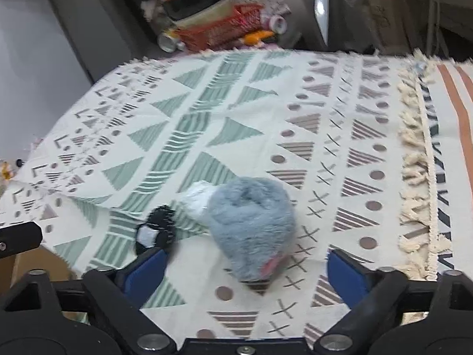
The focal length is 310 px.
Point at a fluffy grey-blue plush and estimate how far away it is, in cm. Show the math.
Position in the image: (249, 212)
Edges: (218, 245), (291, 204)
Span in pixels = √((291 - 218)² + (245 - 204)²) = 84 px
Actual span ≈ 7.0 cm
Distance = focal length × actual span / span in pixels = 310 × 7.0 / 84 = 25.8 cm
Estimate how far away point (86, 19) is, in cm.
128.6
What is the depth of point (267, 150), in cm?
39.3
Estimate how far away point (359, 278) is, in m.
0.099
